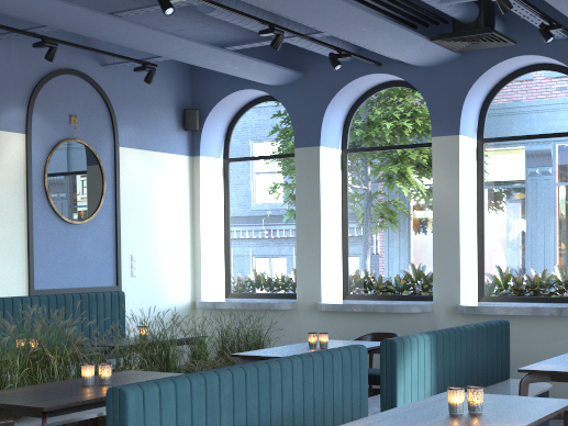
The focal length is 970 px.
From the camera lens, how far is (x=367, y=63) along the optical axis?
406 inches

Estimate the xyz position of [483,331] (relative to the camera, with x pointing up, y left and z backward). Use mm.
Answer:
(-918, -1555, -7528)

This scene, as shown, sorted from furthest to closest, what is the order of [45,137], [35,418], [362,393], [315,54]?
[315,54], [45,137], [35,418], [362,393]

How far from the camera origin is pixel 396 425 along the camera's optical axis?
413 centimetres

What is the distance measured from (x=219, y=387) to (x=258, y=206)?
279 inches

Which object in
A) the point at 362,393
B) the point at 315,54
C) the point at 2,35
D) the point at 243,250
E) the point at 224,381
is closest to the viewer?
the point at 224,381

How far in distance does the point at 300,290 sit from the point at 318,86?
7.27 ft

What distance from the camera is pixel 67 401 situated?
496 cm

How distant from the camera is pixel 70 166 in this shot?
384 inches

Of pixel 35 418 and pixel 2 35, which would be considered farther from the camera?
pixel 2 35

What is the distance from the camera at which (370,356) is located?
347 inches

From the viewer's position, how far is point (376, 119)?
10795 mm

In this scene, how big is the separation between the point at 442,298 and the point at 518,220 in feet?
3.65

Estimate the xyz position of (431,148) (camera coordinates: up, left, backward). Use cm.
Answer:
(68, -157, -1044)

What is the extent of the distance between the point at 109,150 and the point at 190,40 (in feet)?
6.13

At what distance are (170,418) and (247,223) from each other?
7472mm

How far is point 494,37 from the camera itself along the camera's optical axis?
8.88 meters

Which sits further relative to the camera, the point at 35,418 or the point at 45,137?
the point at 45,137

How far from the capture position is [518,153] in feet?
32.6

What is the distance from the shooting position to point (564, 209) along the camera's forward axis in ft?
31.7

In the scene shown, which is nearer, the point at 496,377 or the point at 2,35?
the point at 496,377

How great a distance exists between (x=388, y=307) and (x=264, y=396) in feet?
16.5

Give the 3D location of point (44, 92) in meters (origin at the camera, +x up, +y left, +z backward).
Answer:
(1.16, 2.31, -9.52)
